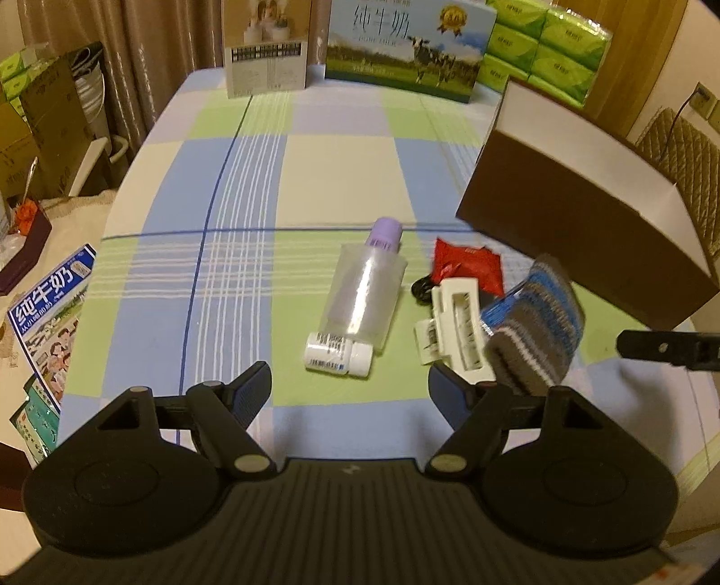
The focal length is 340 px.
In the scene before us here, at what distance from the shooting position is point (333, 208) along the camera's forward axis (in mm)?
341

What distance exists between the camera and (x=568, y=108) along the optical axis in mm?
369

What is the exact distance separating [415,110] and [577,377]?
1.479 feet

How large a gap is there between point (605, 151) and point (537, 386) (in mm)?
423

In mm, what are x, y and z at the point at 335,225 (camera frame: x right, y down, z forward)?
(-16, -61, 329)

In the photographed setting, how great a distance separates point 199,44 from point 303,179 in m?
1.25

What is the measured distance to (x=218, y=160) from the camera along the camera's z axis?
367 millimetres

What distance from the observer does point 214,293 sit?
0.892 ft

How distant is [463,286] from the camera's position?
251 mm

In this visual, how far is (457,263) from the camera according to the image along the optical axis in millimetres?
264

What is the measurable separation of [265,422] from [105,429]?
0.16 m

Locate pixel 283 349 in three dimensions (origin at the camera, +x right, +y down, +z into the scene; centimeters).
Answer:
(-5.2, 4.8, 25.2)

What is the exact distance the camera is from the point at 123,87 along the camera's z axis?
1.00 metres

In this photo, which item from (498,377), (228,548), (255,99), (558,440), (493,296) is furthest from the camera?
(255,99)

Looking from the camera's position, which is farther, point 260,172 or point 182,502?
point 260,172

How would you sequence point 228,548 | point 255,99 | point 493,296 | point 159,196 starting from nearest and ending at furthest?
point 228,548 → point 493,296 → point 159,196 → point 255,99

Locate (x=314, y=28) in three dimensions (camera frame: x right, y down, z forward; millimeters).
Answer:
(-64, -451, 456)

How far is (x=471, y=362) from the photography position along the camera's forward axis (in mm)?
231

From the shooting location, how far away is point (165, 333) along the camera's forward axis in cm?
24.5

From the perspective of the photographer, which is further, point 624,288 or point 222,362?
point 624,288

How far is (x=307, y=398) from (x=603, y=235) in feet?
1.03

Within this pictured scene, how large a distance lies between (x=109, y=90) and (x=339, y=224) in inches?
56.75

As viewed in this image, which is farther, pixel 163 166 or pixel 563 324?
pixel 163 166
